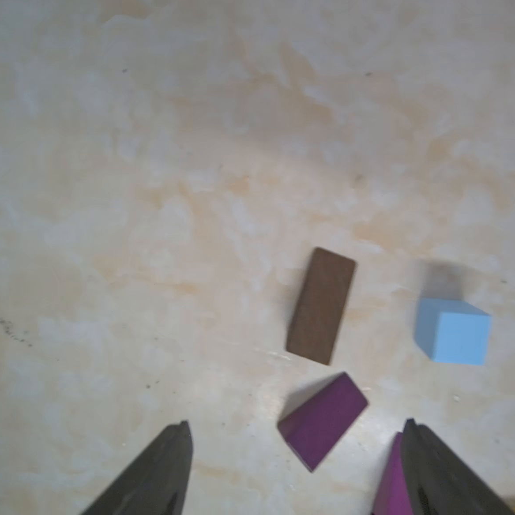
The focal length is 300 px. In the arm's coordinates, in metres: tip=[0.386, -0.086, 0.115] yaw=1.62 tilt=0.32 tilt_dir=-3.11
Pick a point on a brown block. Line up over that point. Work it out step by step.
Brown block: pixel (317, 317)
Going straight down, the gripper lands at: (287, 328)
Gap right in the image ≈ 0.019 m
Gap up in the image ≈ 0.007 m
Image right, in the arm's axes = (cos(yaw), sin(yaw)) = (cos(1.62), sin(1.62)) = (-0.049, 0.999)
Image up, in the arm's axes = (-sin(yaw), cos(yaw)) = (-0.999, -0.049)
Move = gap right × image right + gap up × image up = 0.019 × (-0.049, 0.999) + 0.007 × (-0.999, -0.049) = (-0.008, 0.019) m
Goal = tip + move = (0.386, -0.086) + (-0.008, 0.019) = (0.378, -0.067) m
Distance to move = √((-0.008)² + 0.019²) = 0.021 m
Lined up already (within 0.02 m)? 0.021 ≥ 0.02, so no
